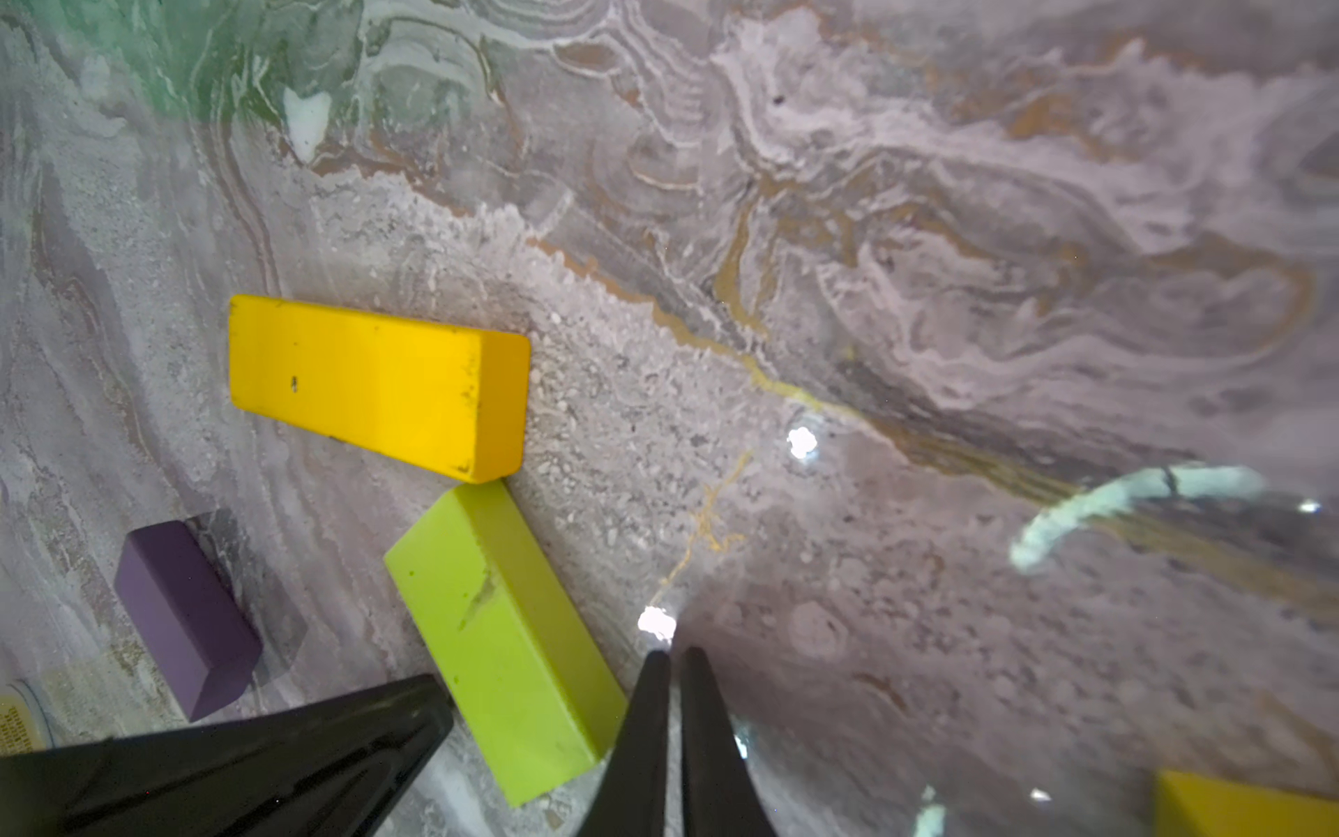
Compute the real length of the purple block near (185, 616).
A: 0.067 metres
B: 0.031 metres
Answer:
A
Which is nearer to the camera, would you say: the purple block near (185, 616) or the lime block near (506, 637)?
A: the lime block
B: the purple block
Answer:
A
